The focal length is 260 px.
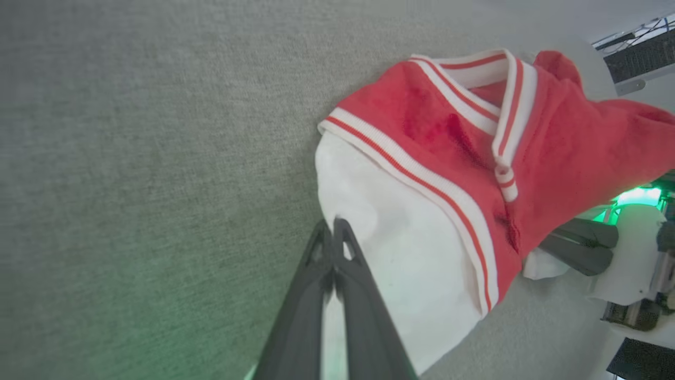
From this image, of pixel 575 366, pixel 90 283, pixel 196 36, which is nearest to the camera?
pixel 90 283

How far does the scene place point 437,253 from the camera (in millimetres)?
137

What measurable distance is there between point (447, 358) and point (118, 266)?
19.2cm

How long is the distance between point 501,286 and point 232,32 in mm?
211

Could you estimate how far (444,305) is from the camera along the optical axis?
5.49 inches

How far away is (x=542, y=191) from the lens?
0.526 ft

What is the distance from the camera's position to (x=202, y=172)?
0.12 m

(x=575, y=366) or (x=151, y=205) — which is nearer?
(x=151, y=205)

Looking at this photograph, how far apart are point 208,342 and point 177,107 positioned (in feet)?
0.35

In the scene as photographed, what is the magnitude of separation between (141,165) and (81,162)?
21 mm

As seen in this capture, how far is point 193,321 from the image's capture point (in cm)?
10.9

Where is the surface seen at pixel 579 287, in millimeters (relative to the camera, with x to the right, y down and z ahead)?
(268, 117, 274)

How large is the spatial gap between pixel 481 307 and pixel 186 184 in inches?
6.68

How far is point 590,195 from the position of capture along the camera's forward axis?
15.8 centimetres

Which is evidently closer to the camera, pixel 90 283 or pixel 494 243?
pixel 90 283

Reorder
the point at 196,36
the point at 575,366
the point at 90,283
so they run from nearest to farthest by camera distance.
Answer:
the point at 90,283 < the point at 196,36 < the point at 575,366

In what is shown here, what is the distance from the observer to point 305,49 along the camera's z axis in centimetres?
15.4

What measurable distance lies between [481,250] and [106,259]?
0.582ft

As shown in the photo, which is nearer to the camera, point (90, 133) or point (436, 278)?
point (90, 133)

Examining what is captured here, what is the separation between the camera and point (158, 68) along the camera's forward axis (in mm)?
121

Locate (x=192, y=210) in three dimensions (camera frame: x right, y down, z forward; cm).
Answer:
(-6.4, 1.3, 11.6)

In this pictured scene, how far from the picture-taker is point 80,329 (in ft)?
0.30

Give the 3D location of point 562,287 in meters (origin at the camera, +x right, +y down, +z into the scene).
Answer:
(0.227, 0.108, 0.251)
